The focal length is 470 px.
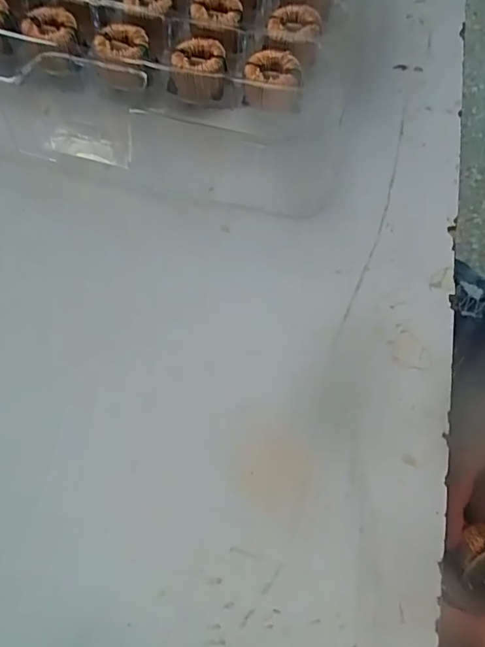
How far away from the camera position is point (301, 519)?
0.170 meters

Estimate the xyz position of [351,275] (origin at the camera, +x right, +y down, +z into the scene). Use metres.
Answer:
(0.048, -0.021, 0.210)

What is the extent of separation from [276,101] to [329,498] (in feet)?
0.574

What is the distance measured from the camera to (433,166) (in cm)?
23.4

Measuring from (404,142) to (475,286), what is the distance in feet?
0.568

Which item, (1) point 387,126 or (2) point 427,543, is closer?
(2) point 427,543

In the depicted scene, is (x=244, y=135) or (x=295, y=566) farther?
(x=244, y=135)

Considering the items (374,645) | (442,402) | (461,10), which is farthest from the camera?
(461,10)

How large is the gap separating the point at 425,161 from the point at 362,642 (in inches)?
8.19

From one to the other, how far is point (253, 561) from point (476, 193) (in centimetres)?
114.8

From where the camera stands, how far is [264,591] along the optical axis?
0.161m

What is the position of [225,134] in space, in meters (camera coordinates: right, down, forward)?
(-0.009, -0.096, 0.240)

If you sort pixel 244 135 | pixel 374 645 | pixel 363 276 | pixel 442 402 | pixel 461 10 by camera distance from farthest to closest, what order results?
pixel 461 10
pixel 244 135
pixel 363 276
pixel 442 402
pixel 374 645

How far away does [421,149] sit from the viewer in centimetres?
23.8

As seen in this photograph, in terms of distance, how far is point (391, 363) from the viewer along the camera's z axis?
194 mm

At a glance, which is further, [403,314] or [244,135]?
[244,135]

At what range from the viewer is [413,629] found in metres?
0.156

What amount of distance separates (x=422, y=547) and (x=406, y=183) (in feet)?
0.525

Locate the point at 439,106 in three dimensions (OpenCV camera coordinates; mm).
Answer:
(104, -114, 250)

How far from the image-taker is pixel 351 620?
6.19 inches

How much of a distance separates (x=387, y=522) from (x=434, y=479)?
0.078 feet

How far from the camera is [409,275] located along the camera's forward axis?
21.0 centimetres

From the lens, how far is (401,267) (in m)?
0.212
